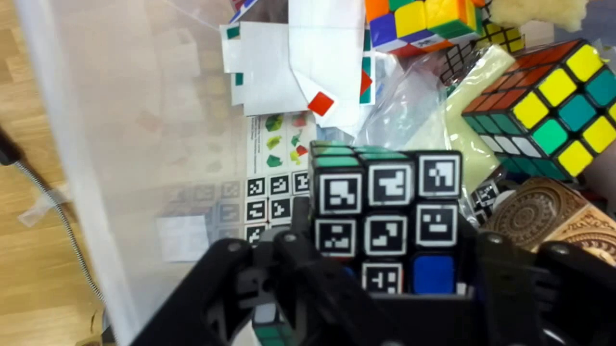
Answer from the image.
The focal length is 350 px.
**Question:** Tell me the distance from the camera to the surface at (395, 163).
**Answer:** 12.9 cm.

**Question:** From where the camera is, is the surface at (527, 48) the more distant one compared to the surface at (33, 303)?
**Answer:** No.

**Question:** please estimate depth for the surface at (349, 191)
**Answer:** Around 12.9 cm.

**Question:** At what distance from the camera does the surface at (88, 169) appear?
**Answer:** About 10.5 cm from the camera.

